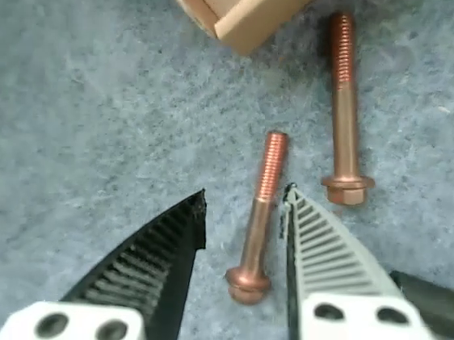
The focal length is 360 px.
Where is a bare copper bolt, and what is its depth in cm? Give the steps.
Pixel: (248, 281)
Opposite edges: (245, 304), (262, 163)
Apparent span = √((262 - 245)² + (304 - 163)²) = 142 px
Real span ≈ 6.0 cm
Distance from the camera = focal length · real span / apparent span = 360 · 6.0 / 142 = 15.2 cm
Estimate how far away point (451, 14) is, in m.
0.138
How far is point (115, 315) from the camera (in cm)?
7.3
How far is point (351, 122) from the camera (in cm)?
14.4
